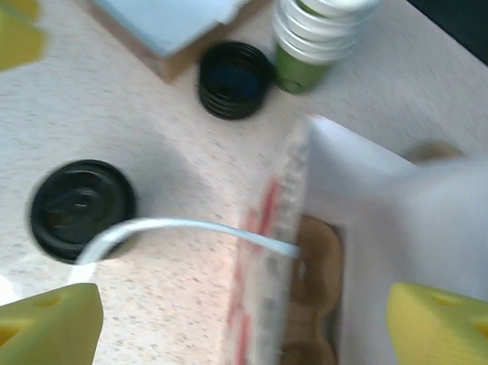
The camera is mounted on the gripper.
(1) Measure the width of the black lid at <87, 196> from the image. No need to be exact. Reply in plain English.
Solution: The width of the black lid at <87, 196> is 8cm.
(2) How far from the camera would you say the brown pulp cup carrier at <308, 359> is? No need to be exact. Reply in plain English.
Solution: The z-distance from the camera to the brown pulp cup carrier at <308, 359> is 35cm.
